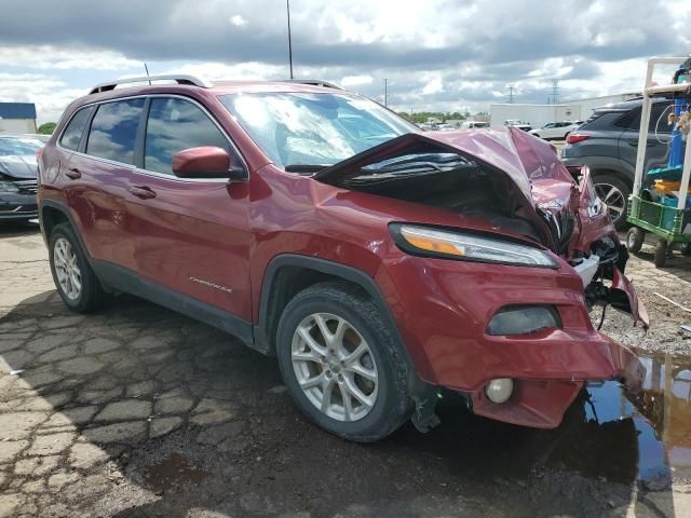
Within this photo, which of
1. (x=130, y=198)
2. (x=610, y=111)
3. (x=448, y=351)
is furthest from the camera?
(x=610, y=111)

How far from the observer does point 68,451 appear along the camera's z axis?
2.77m

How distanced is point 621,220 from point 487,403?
20.0 ft

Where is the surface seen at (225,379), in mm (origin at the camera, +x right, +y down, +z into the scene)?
(-727, 727, 3512)

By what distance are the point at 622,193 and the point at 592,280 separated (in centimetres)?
498

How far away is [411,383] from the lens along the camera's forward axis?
2.48 m

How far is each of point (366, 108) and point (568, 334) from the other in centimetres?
229

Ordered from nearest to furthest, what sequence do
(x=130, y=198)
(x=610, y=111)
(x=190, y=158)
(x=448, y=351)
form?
1. (x=448, y=351)
2. (x=190, y=158)
3. (x=130, y=198)
4. (x=610, y=111)

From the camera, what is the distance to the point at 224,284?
124 inches

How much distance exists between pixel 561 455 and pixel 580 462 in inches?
3.2

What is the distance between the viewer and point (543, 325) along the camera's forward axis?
2.34 m

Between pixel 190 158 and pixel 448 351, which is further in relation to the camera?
pixel 190 158

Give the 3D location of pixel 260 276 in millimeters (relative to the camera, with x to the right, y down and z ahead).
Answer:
(-426, 89, 2918)

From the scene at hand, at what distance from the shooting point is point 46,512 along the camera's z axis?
2.35 metres

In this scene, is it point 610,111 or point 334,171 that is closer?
point 334,171

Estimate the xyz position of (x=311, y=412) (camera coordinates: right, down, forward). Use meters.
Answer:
(-0.17, 0.76, 2.88)

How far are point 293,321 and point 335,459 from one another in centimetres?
67

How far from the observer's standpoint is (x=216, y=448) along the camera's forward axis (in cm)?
277

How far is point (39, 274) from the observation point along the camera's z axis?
6277 mm

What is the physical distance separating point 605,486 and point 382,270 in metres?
1.31

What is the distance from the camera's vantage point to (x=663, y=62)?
6301 mm

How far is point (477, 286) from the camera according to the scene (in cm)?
229

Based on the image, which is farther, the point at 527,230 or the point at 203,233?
the point at 203,233
